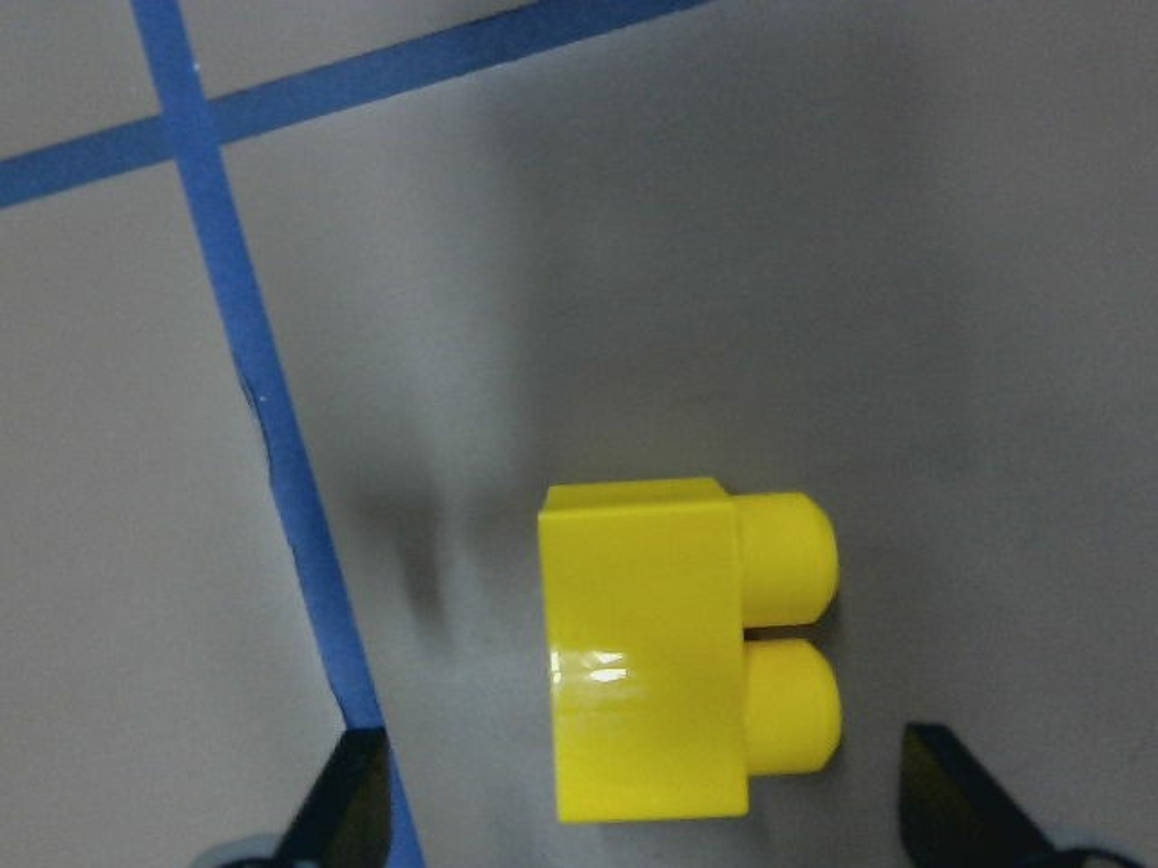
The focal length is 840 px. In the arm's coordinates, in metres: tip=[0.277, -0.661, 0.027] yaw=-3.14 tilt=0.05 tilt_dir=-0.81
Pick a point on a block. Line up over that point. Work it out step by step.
Block: pixel (679, 642)
Where the gripper would land: (648, 738)
Offset right in the image ≈ 0.006 m
Offset up in the image ≈ 0.019 m
Image right, in the arm's axes = (cos(yaw), sin(yaw)) = (cos(-3.14), sin(-3.14)) = (-1.000, -0.002)
Image up, in the arm's axes = (-sin(yaw), cos(yaw)) = (0.002, -1.000)
Move = offset right * image right + offset up * image up = 0.006 * (-1.000, -0.002) + 0.019 * (0.002, -1.000) = (-0.006, -0.019) m
New position = tip + move = (0.277, -0.661) + (-0.006, -0.019) = (0.271, -0.680) m
Distance to move = sqrt((-0.006)^2 + (-0.019)^2) = 0.01992 m
Already lined up (within 0.02 m)? 0.01992 < 0.02, so yes
